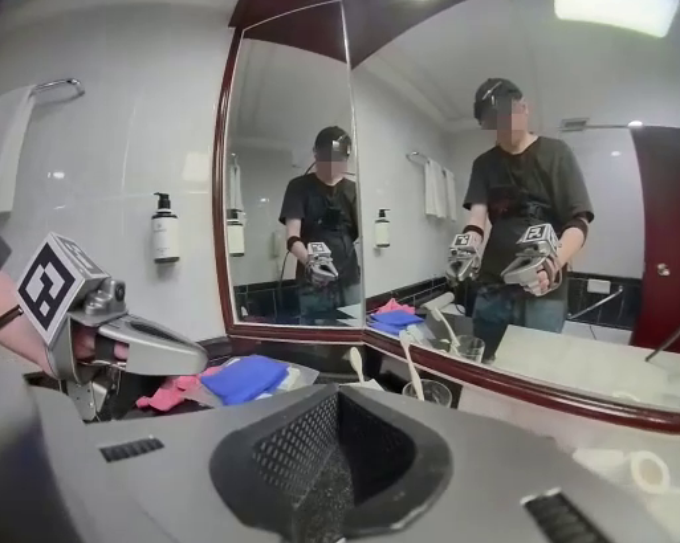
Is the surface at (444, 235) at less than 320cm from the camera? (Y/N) Y
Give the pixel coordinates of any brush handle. (414, 375)
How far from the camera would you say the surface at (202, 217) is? About 46cm.
